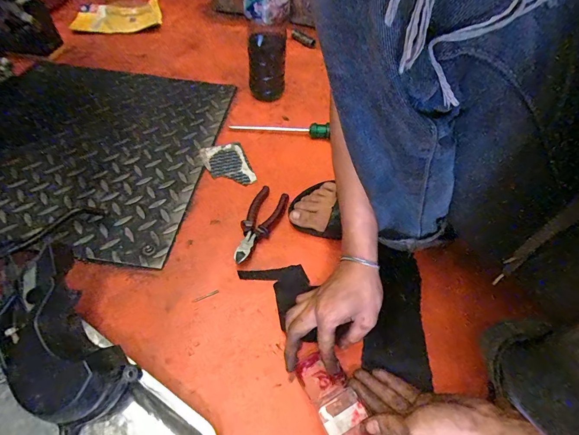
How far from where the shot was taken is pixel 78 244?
0.529m

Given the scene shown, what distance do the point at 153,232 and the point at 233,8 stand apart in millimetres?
861

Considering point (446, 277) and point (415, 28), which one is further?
point (446, 277)

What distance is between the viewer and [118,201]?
58.2cm

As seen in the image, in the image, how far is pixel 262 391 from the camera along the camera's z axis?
41.5cm

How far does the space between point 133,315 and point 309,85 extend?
63.6cm

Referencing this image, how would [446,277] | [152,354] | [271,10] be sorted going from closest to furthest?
[152,354] → [446,277] → [271,10]

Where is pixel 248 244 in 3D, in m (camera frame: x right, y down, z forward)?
(-0.064, 0.042, 0.514)

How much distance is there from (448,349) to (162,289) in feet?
1.352

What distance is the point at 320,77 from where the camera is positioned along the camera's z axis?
0.817 meters

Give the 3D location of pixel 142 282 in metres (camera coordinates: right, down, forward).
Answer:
(-0.218, 0.096, 0.492)

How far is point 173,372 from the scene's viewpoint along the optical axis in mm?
425

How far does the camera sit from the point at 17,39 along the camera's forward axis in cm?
73.9

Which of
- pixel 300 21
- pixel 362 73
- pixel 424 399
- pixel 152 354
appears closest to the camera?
pixel 362 73

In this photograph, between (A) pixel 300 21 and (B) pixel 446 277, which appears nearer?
(B) pixel 446 277

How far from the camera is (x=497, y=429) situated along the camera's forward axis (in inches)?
11.59

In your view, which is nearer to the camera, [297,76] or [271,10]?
[271,10]

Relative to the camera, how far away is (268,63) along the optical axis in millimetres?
708

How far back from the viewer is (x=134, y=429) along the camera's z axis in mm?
387

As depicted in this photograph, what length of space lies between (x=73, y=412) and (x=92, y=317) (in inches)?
5.26

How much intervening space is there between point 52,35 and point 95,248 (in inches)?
25.25

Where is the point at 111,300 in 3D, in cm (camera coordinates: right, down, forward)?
(-25.5, 11.9, 47.6)

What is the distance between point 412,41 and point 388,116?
0.073 m
